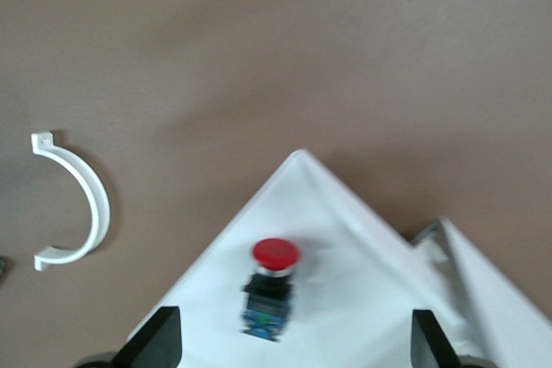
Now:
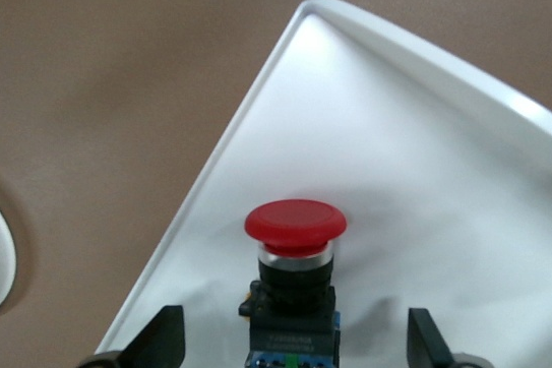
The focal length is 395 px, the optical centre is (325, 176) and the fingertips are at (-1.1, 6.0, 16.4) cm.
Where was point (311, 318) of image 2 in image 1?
[276, 299]
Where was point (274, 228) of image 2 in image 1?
[263, 256]
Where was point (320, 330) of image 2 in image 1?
[280, 306]
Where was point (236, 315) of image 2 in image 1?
[239, 290]
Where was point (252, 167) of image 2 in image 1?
[258, 221]
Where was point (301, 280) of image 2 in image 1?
[273, 281]
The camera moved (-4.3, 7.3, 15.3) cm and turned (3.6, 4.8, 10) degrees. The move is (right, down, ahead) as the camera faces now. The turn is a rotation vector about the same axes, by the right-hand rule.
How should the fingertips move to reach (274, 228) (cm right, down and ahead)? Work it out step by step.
In image 1: (263, 256)
Lens distortion: small
Corrected for the turn = (263, 256) rotated by (-3.6, -4.8, -10) degrees = (245, 296)
Shift in y = 296 − 228 = 68 px
Pixels from centre = 296 − 176 = 120 px
Depth = (focal length × move down − pixels from centre × move ahead) ÷ shift = (395 × 7.3 − 120 × 15.3) ÷ 68 = (2883.5 − 1836) ÷ 68 = 1047.5 ÷ 68 = 15.4 cm
Right of the camera = (x − centre x) × depth ÷ focal length = (274 − 325) × 15.4 ÷ 395 = -2.0 cm
Down from the camera = (y − centre y) × depth ÷ focal length = (228 − 176) × 15.4 ÷ 395 = 2.0 cm
From the fingertips = (right, down, depth) − fingertips = (-2.0, 2.0, 15.4) − (-1.1, 6.0, 16.4) = (-0.9, -4.0, -1.0) cm
Between the fingers? no
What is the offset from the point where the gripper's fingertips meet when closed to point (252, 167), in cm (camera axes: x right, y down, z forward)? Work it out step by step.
In image 1: (258, 221)
Lens distortion: small
Corrected for the turn = (258, 221) rotated by (-3.6, -4.8, -10) degrees = (234, 261)
Shift in y = 261 − 167 = 94 px
Pixels from centre = 261 − 176 = 85 px
Depth = (focal length × move down − pixels from centre × move ahead) ÷ shift = (395 × 7.3 − 85 × 15.3) ÷ 94 = (2883.5 − 1300.5) ÷ 94 = 1583 ÷ 94 = 16.8 cm
Right of the camera = (x − centre x) × depth ÷ focal length = (252 − 325) × 16.8 ÷ 395 = -3.1 cm
Down from the camera = (y − centre y) × depth ÷ focal length = (167 − 176) × 16.8 ÷ 395 = -0.4 cm
From the fingertips = (right, down, depth) − fingertips = (-3.1, -0.4, 16.8) − (-1.1, 6.0, 16.4) = (-2.0, -6.4, 0.4) cm
Between the fingers? no
